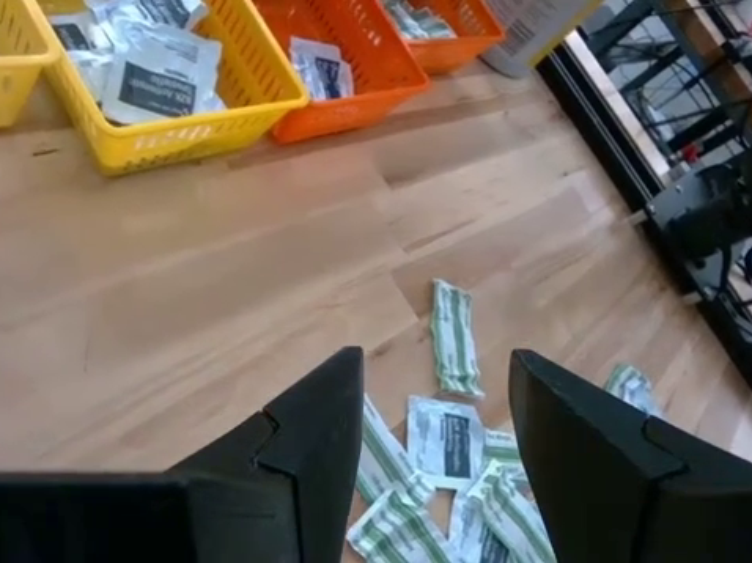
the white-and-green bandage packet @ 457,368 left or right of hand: right
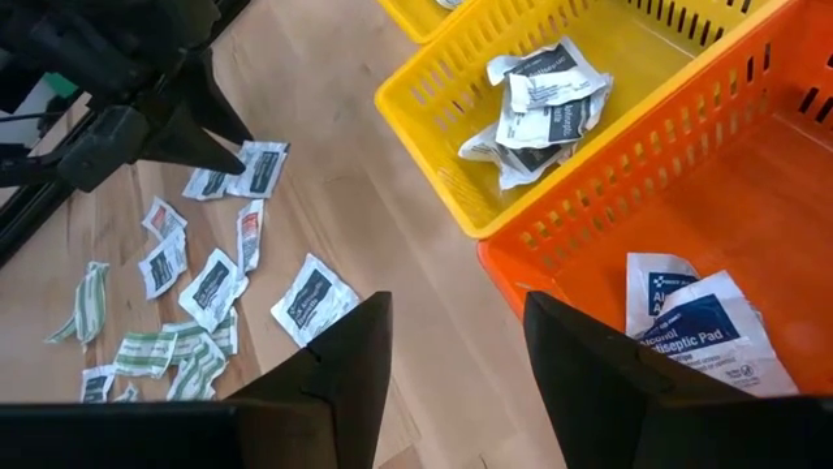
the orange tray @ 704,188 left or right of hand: right
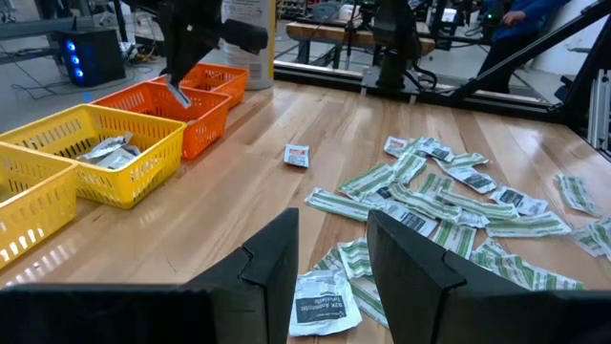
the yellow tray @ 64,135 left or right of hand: left
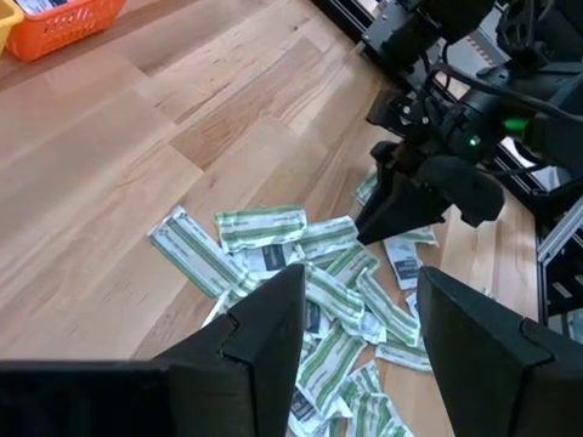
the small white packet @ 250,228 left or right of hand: left
